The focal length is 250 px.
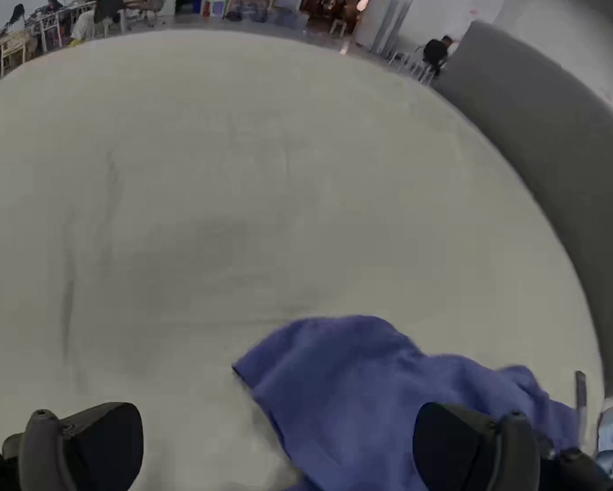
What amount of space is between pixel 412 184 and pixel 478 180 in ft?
0.89

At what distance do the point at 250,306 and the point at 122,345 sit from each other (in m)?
0.09

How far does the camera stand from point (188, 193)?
0.690ft

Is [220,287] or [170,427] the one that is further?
[220,287]

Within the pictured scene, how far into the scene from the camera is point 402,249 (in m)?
0.25

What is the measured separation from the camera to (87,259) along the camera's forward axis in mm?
145

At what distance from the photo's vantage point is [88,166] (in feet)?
0.64

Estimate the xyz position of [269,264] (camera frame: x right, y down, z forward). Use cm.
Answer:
(-2.8, 1.5, 19.2)

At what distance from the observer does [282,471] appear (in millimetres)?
111

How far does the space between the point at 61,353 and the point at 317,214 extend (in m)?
0.24

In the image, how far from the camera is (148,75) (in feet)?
1.17

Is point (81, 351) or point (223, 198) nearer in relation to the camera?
point (81, 351)

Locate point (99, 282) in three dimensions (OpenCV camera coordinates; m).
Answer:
(-0.147, 0.022, 0.140)

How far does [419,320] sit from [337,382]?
10.2 centimetres

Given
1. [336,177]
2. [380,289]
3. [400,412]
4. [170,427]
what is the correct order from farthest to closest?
[336,177]
[380,289]
[400,412]
[170,427]

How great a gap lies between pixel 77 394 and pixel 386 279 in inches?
10.04

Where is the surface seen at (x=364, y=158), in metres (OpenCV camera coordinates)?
(0.080, -0.121, 0.337)

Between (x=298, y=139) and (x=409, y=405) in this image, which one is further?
(x=298, y=139)

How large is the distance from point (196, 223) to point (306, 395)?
15.4cm

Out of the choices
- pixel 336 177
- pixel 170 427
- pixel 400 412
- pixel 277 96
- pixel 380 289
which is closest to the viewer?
pixel 170 427

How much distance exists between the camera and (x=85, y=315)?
0.12m

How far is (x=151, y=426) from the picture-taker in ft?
0.34

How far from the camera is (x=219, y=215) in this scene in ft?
0.68
